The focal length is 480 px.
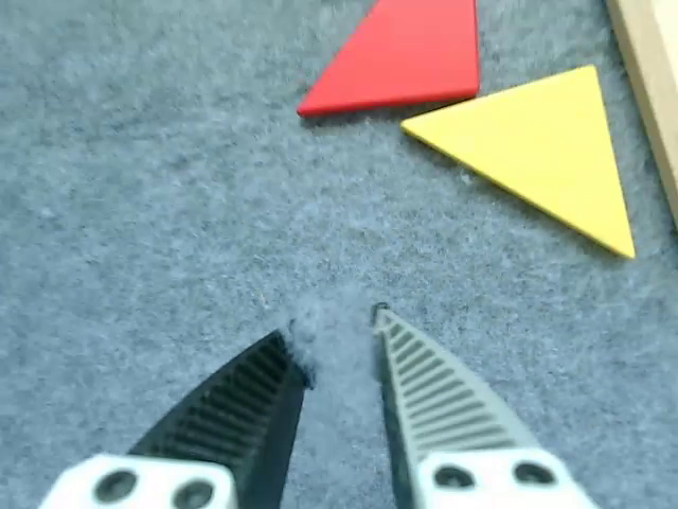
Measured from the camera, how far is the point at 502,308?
0.186 m

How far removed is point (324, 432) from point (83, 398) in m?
0.115

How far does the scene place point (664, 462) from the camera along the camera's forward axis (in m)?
0.182

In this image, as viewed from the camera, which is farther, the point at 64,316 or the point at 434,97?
the point at 64,316

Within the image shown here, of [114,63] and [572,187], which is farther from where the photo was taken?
[114,63]

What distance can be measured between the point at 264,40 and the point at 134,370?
6.03 inches

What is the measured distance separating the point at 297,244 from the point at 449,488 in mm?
134

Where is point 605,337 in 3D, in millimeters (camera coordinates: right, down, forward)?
(101, 31, 181)

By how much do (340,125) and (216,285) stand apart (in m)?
0.085

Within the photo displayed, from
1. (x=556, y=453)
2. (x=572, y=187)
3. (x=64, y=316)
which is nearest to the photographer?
(x=572, y=187)

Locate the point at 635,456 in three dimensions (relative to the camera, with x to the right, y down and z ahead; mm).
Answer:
(114, 77, 184)

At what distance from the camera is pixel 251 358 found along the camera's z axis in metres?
0.112

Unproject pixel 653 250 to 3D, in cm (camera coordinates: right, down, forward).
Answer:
(11.5, -0.2, 17.5)

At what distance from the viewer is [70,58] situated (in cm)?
20.4

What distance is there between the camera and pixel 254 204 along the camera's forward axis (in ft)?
0.652

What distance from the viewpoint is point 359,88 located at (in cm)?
17.8

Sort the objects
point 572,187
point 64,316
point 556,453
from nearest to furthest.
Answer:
point 572,187 → point 556,453 → point 64,316

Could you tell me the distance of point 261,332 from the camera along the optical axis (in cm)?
20.5

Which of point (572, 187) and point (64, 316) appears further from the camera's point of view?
point (64, 316)

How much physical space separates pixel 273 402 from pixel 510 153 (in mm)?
123

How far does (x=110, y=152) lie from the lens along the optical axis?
0.679 feet

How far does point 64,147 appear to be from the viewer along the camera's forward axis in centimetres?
21.0

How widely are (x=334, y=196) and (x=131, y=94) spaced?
9.6 cm
